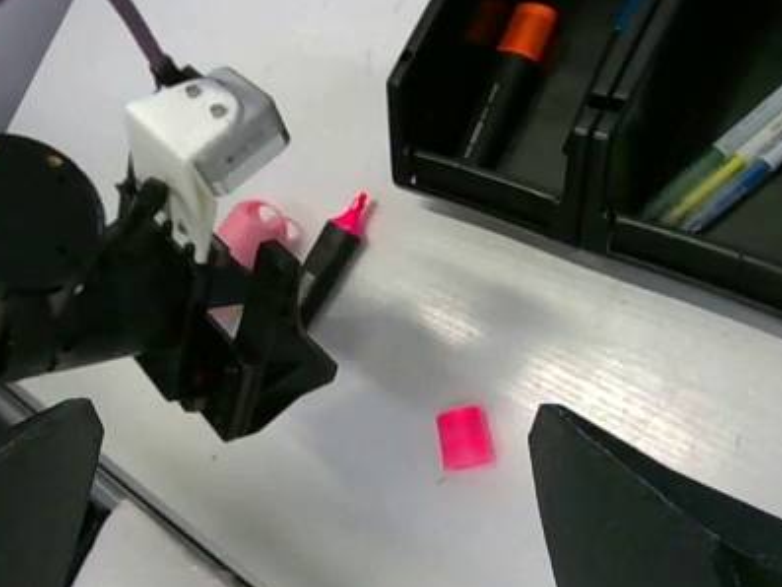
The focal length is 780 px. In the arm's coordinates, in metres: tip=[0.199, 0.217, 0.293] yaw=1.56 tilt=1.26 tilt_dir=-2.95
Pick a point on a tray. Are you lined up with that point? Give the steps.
Tray: pixel (491, 182)
Where the gripper would land, going straight down: (628, 527)
Gap right in the picture ≈ -0.040 m
Gap up in the picture ≈ 0.174 m
Picture right, in the arm's axes = (cos(yaw), sin(yaw)) = (cos(1.56), sin(1.56)) = (0.011, 1.000)
Picture up, in the arm's axes = (-sin(yaw), cos(yaw)) = (-1.000, 0.011)
Move = gap right × picture right + gap up × picture up = -0.040 × (0.011, 1.000) + 0.174 × (-1.000, 0.011) = (-0.174, -0.038) m
New position = tip + move = (0.199, 0.217) + (-0.174, -0.038) = (0.025, 0.179) m
Length of the move = √((-0.174)² + (-0.038)²) = 0.178 m
Lined up (within 0.02 m)? 0.178 ≥ 0.02, so no
